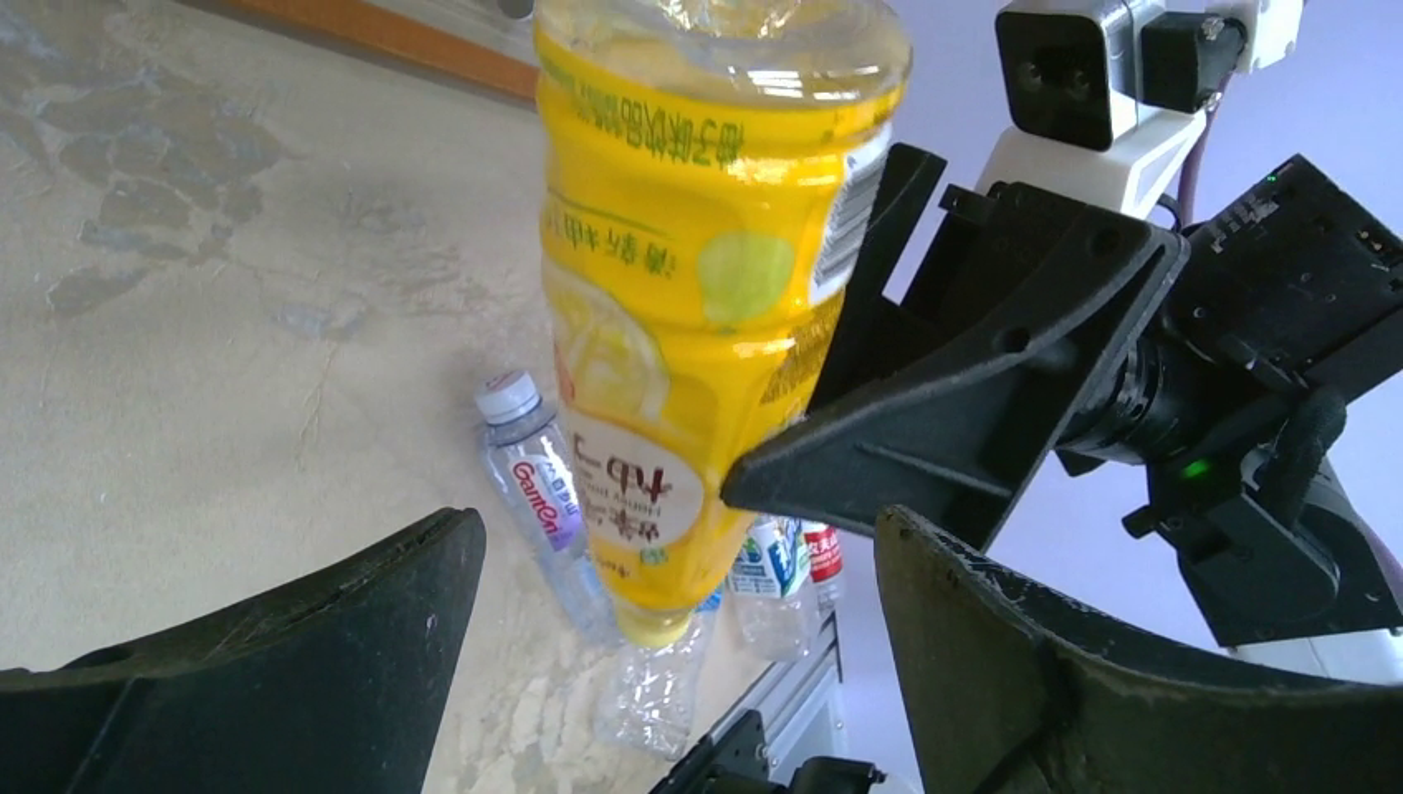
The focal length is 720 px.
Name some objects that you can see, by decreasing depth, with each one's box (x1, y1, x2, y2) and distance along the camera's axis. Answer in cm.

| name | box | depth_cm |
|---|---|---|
| clear plastic water bottle | [726, 516, 821, 662] | 60.2 |
| clear plastic water bottle | [596, 589, 723, 761] | 52.3 |
| clear plastic water bottle | [476, 371, 620, 643] | 38.1 |

